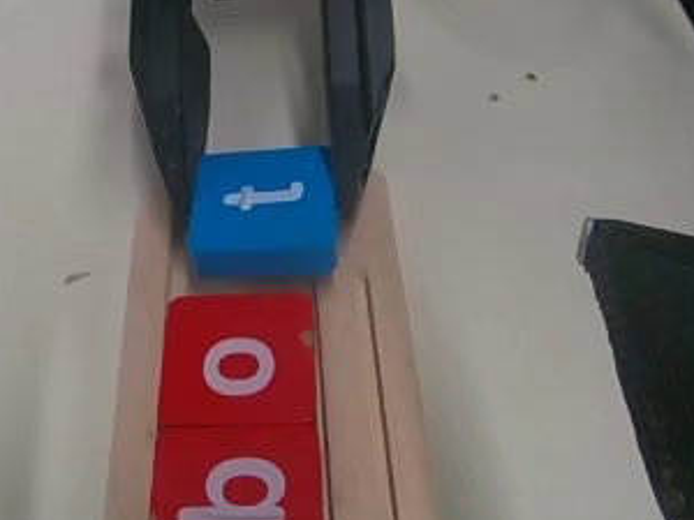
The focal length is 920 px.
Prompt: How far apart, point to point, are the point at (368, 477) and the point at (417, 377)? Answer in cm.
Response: 2.5 centimetres

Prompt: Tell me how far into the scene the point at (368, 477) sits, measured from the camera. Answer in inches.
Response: 7.3 inches

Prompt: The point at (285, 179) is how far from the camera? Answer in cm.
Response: 21.7 centimetres

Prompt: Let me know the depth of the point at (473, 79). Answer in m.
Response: 0.274 metres

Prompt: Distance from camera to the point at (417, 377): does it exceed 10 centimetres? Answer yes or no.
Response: yes

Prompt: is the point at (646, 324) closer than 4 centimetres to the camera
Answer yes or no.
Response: no

